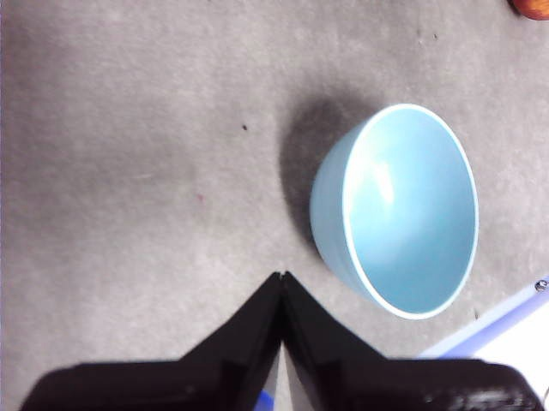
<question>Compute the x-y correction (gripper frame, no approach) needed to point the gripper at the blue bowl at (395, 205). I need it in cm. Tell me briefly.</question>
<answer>You'd move 8.3 centimeters to the right and 2.8 centimeters down.</answer>
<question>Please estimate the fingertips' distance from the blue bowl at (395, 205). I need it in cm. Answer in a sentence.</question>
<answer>From the end effector fingertips to the blue bowl at (395, 205) it is 18.3 centimeters.</answer>
